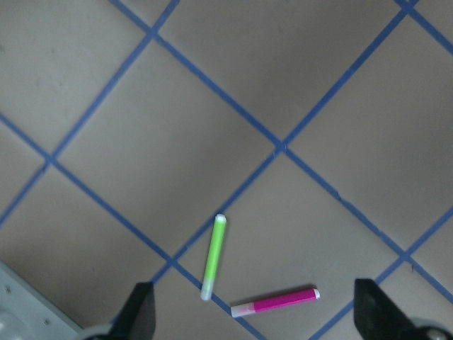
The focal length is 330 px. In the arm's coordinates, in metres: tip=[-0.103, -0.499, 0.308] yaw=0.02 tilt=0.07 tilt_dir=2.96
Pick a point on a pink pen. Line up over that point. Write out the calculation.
Pink pen: pixel (308, 295)
Going straight down, the gripper lands at: (251, 188)
Offset right in the picture ≈ 0.080 m
Offset up in the picture ≈ -0.157 m
Picture right, in the arm's axes = (cos(yaw), sin(yaw)) = (cos(0.02), sin(0.02)) = (1.000, 0.020)
Picture up, in the arm's axes = (-sin(yaw), cos(yaw)) = (-0.020, 1.000)
Move = offset right × picture right + offset up × picture up = 0.080 × (1.000, 0.020) + (-0.157) × (-0.020, 1.000) = (0.083, -0.155) m
New position = tip + move = (-0.103, -0.499) + (0.083, -0.155) = (-0.020, -0.654) m
Length of the move = √(0.083² + (-0.155)²) = 0.176 m
Lined up to begin with (within 0.02 m)? 0.176 ≥ 0.02, so no
